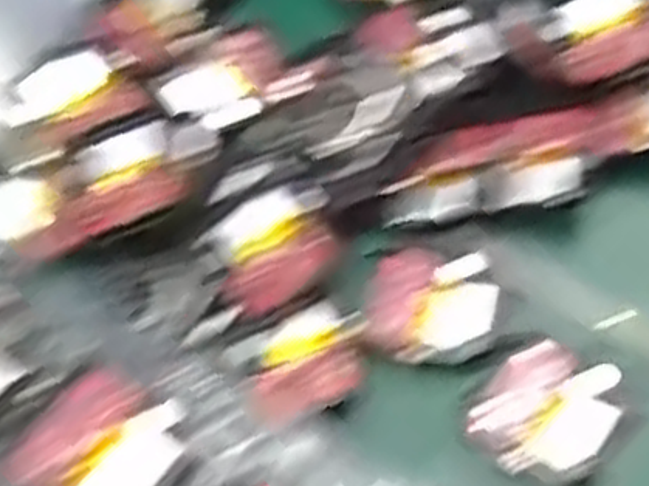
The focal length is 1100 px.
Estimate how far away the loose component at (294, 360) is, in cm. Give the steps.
Edges: (247, 383), (355, 327)
Real size ≈ 3.8 cm
Apparent size = √((355 − 247)² + (383 − 327)²) = 122 px
Distance = focal length × real size / apparent size = 1100 × 3.8 / 122 = 34.3 cm
